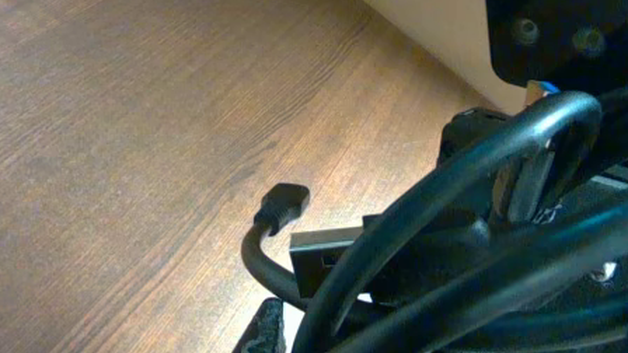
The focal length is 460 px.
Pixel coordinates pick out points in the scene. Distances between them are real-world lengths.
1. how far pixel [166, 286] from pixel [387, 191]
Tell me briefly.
The distance from pixel [166, 286] to pixel [387, 191] is 302 mm.
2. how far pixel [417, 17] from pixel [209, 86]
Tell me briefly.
The distance from pixel [417, 17] to pixel [209, 86] is 406 mm.
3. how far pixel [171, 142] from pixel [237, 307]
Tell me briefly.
The distance from pixel [171, 142] to pixel [237, 307] is 190 mm.
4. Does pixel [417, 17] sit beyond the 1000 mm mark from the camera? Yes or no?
no
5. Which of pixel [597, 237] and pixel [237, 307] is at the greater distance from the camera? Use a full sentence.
Measured from the camera, the farther of pixel [597, 237] and pixel [237, 307] is pixel [237, 307].
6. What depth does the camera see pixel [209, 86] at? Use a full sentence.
In this image, the depth of pixel [209, 86] is roughly 550 mm.
